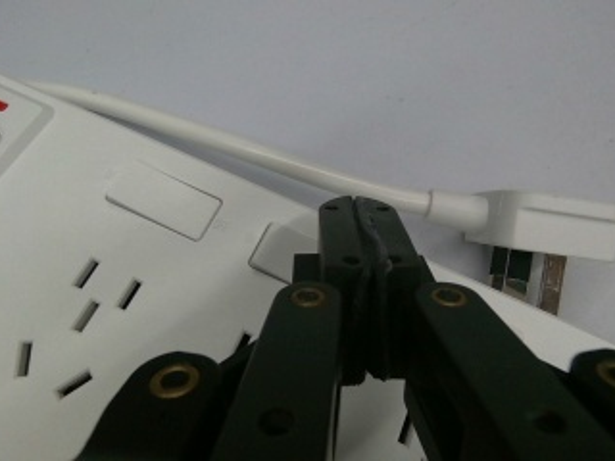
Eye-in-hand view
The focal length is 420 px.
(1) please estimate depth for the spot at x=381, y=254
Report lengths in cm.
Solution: ~8.1 centimetres
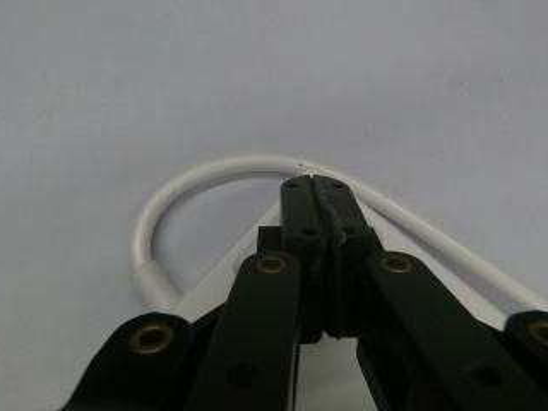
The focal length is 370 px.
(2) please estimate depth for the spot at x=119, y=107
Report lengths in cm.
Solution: ~15.7 centimetres
